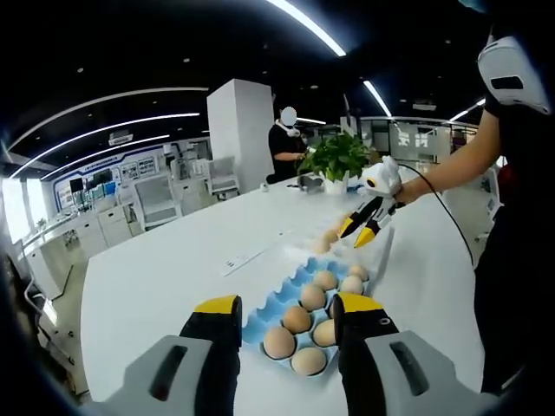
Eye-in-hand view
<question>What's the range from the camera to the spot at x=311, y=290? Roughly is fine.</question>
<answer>Roughly 27 centimeters from the viewpoint.</answer>
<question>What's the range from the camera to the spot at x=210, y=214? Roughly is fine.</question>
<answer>Roughly 86 centimeters from the viewpoint.</answer>
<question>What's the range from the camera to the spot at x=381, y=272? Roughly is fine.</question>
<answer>Roughly 35 centimeters from the viewpoint.</answer>
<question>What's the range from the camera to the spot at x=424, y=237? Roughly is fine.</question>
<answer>Roughly 43 centimeters from the viewpoint.</answer>
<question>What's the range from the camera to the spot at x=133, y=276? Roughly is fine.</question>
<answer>Roughly 38 centimeters from the viewpoint.</answer>
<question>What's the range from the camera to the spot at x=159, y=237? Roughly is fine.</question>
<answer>Roughly 63 centimeters from the viewpoint.</answer>
